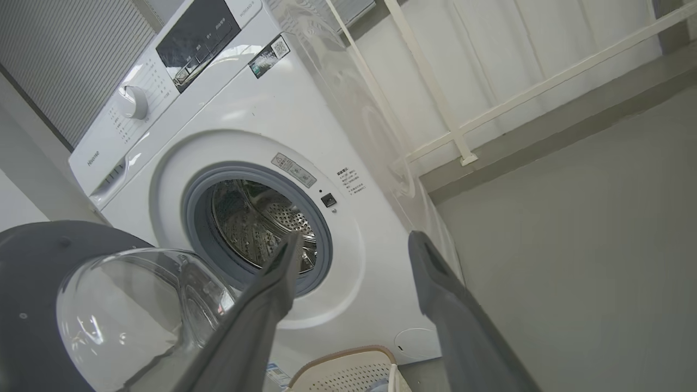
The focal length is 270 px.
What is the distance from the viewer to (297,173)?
450mm

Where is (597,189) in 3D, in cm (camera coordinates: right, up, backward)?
(69.1, 1.2, -72.0)

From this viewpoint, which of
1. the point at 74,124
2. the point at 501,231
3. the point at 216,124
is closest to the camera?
the point at 216,124

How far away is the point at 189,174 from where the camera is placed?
49.4cm

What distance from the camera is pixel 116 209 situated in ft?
1.893

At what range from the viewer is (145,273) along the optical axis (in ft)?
1.229

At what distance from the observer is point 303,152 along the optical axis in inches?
16.29

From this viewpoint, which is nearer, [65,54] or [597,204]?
[597,204]

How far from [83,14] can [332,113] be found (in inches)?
69.63

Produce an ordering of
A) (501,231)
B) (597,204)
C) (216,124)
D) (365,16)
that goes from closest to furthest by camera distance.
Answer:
(216,124)
(597,204)
(501,231)
(365,16)

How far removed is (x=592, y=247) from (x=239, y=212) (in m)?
0.850

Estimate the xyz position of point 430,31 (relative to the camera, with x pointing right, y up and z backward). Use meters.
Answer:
(0.319, 0.621, -1.018)

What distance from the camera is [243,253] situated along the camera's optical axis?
25.93 inches

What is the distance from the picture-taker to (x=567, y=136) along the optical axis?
3.147 ft

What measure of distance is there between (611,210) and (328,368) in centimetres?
78.3

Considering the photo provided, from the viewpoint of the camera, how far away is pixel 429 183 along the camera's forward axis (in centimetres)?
118.8

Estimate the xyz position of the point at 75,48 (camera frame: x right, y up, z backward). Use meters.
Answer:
(-1.469, 0.788, -1.369)

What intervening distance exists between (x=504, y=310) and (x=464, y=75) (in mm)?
874

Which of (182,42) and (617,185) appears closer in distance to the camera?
(182,42)

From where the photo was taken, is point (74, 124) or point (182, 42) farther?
point (74, 124)

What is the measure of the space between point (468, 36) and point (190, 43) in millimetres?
985

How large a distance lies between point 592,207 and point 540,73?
59.2 cm

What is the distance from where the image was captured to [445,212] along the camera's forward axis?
3.546 ft
